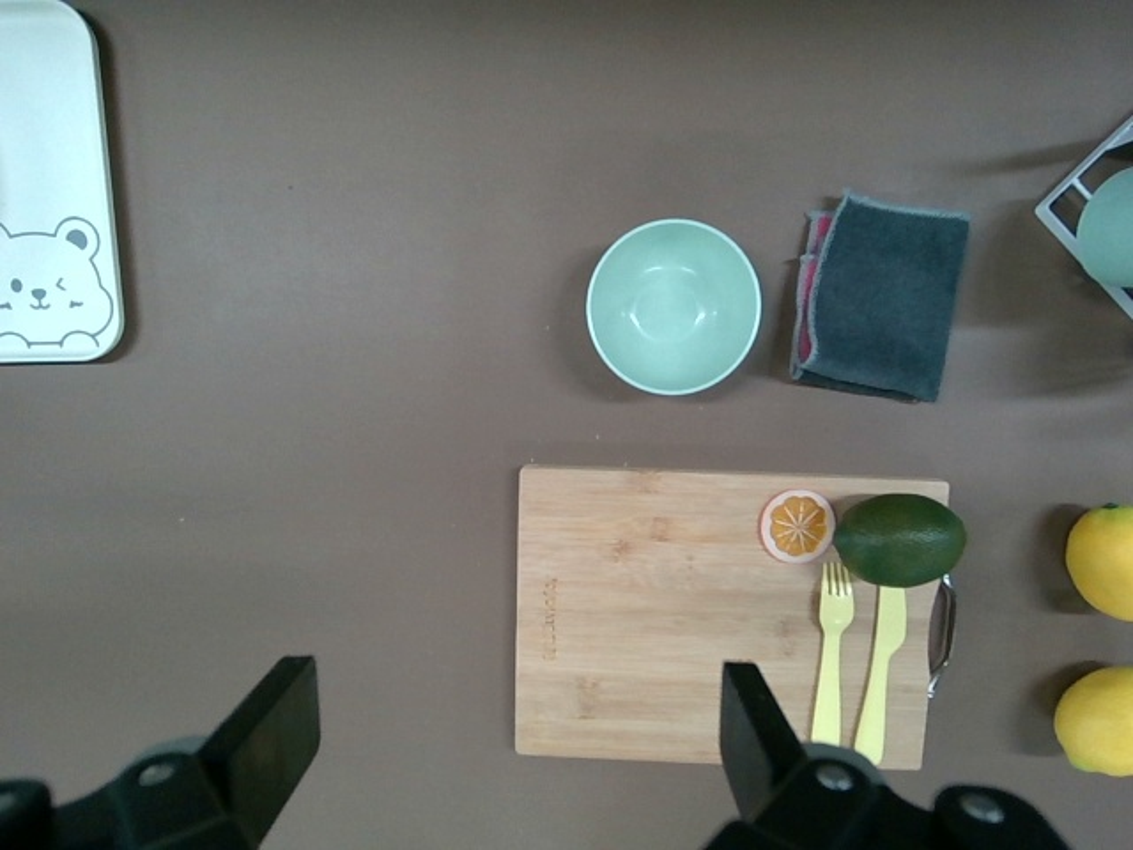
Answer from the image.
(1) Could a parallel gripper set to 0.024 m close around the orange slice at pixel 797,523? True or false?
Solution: False.
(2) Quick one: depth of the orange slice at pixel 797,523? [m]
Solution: 0.52 m.
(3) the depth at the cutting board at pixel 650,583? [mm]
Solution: 535 mm.
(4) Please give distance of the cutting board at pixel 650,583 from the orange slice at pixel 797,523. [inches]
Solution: 5 in.
